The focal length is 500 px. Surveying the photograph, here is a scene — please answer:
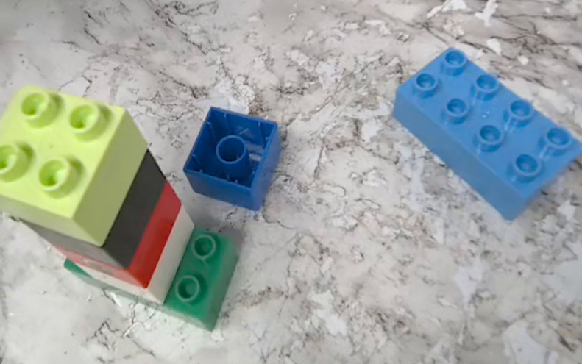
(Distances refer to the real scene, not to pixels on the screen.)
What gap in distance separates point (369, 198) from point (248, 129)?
2.30 inches

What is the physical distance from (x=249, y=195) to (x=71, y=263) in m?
0.076

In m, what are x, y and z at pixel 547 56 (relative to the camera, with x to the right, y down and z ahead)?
(0.114, -0.053, 0.244)

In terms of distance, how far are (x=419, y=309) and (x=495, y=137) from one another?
0.068 meters

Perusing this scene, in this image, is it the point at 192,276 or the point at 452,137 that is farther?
the point at 452,137

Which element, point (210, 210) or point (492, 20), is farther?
point (492, 20)

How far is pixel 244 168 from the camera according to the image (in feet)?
0.684

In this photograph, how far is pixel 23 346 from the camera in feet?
0.647

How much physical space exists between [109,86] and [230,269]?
0.123 metres

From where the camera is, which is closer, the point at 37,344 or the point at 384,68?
the point at 37,344

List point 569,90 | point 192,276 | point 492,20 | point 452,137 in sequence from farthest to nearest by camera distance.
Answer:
point 492,20, point 569,90, point 452,137, point 192,276

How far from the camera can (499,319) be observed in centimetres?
19.5

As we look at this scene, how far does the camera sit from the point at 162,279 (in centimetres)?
17.6

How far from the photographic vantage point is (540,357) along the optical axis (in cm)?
18.8

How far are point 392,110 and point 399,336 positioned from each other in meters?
0.092

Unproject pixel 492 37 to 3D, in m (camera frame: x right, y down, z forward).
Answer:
(0.093, -0.064, 0.251)

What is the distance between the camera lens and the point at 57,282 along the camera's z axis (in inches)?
8.23

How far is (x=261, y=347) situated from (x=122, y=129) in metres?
0.103

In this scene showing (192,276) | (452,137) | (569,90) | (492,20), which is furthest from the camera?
(492,20)

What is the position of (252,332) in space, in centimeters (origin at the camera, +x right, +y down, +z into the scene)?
(-1.6, 5.5, 19.6)

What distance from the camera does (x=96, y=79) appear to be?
259 mm

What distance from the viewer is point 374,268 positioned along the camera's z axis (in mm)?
205

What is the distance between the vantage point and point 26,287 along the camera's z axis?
20.8 cm
